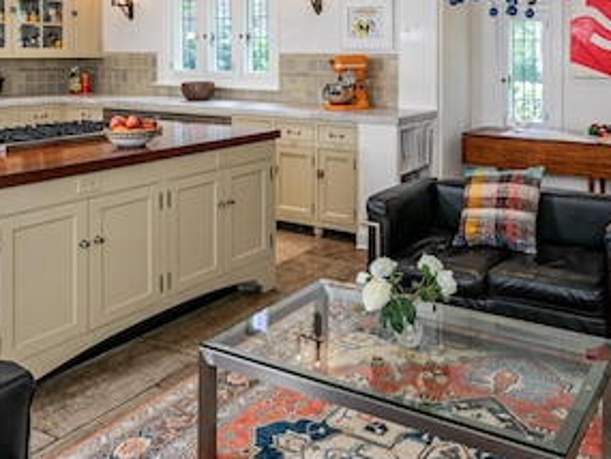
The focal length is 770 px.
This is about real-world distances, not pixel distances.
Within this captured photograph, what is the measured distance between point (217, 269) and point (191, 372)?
3.01 feet

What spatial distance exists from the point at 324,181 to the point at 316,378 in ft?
12.5

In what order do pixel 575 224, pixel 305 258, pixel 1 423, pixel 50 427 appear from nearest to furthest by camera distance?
1. pixel 1 423
2. pixel 50 427
3. pixel 575 224
4. pixel 305 258

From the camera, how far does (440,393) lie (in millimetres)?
2377

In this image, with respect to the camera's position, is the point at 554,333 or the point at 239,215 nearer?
the point at 554,333

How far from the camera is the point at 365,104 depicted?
6.38 meters

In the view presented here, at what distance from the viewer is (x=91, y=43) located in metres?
8.21

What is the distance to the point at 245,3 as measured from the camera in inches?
285

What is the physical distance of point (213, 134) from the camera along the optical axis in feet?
15.1

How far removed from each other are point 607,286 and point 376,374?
141 cm

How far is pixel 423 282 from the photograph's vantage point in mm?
2891

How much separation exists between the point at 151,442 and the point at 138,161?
142cm

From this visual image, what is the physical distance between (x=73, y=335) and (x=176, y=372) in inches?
19.0

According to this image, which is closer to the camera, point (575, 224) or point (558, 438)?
point (558, 438)

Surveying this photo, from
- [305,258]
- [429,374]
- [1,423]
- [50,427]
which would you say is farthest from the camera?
[305,258]

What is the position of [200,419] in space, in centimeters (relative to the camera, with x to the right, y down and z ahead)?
(-35, 65, 272)

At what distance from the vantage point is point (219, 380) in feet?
11.4

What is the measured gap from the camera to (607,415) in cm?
260

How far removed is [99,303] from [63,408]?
0.56 m

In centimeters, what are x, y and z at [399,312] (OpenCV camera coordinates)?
(34, 29, 270)

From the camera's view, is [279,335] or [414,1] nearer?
[279,335]

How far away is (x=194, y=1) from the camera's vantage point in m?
7.57

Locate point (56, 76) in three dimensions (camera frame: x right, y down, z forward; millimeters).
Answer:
(-2559, -1601, 8298)
